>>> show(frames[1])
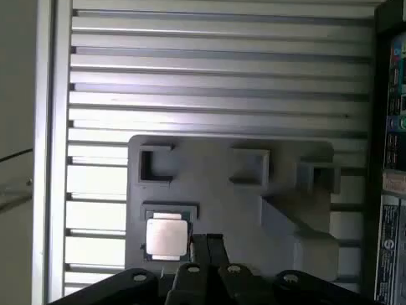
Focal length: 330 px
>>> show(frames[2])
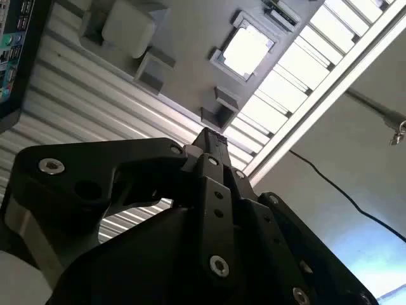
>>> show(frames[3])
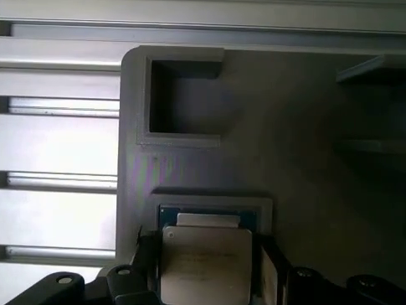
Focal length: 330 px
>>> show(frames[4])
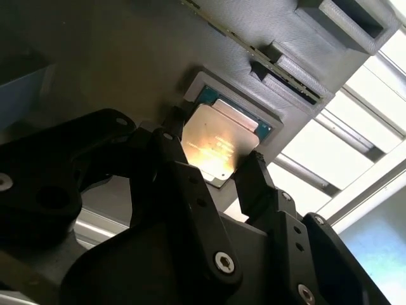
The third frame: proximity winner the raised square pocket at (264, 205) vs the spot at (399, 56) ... spot at (399, 56)
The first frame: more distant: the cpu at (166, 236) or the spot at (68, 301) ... cpu at (166, 236)
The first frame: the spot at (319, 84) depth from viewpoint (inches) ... 14.2
